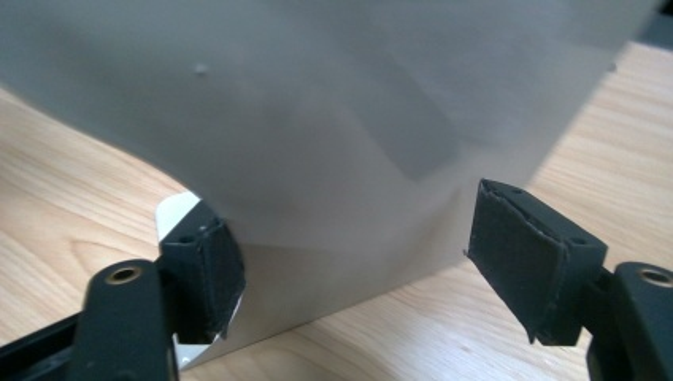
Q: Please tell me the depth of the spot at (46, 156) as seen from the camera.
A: 0.186 m
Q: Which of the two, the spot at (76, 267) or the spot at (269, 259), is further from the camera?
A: The spot at (76, 267)
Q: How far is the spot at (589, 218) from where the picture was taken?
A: 0.190 m
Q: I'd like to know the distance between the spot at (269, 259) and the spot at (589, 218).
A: 0.187 m
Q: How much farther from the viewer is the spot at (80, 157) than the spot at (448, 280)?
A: 0.031 m
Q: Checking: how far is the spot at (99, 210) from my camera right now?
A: 0.165 m
